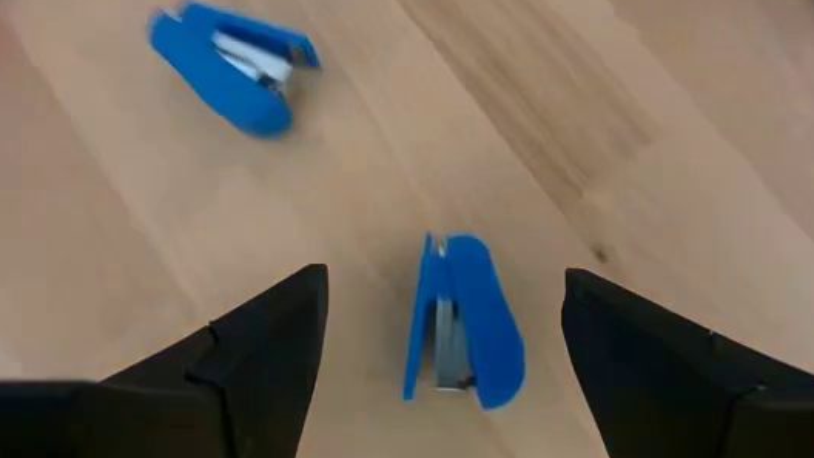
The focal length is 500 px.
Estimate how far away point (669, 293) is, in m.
0.124
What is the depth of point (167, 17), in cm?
12.5
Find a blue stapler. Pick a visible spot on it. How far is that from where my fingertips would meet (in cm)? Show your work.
Where the fingertips would meet: at (442, 288), depth ~ 11.0 cm
Blue stapler: at (232, 54), depth ~ 12.5 cm
Forward = object depth - fingertip depth = 12.5 - 11.0 = 1.5 cm
Right of the fingertips ~ -5.1 cm
Down from the fingertips ~ -5.6 cm
Distance = sqrt(forward**2 + right**2 + down**2) = sqrt(1.5**2 + (-5.1)**2 + (-5.6)**2) = 7.7 cm
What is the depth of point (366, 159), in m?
0.133
